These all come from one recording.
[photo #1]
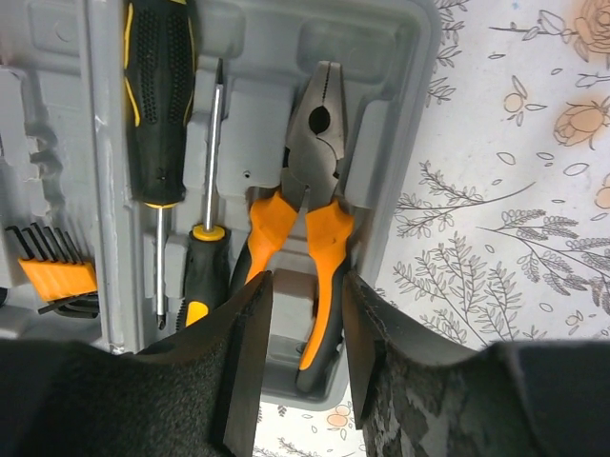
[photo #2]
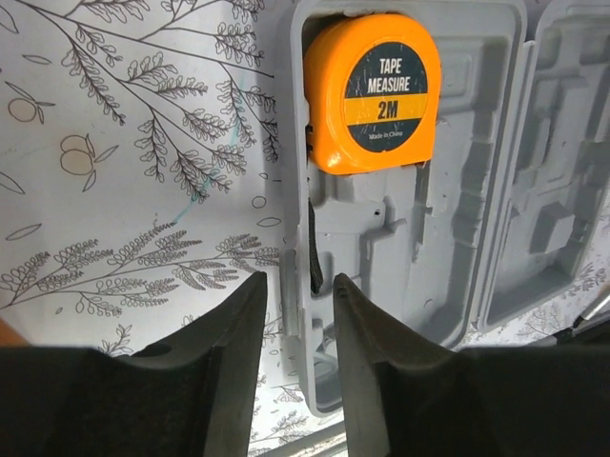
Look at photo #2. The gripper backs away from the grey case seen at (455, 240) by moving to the left.
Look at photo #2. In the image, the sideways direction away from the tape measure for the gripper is left.
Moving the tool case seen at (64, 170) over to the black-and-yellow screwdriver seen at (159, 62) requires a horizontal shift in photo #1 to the right.
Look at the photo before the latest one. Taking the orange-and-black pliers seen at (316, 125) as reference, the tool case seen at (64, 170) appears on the left side in the photo.
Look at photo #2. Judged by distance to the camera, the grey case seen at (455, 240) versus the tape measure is farther.
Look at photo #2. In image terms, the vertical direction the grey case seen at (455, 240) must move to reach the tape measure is up.
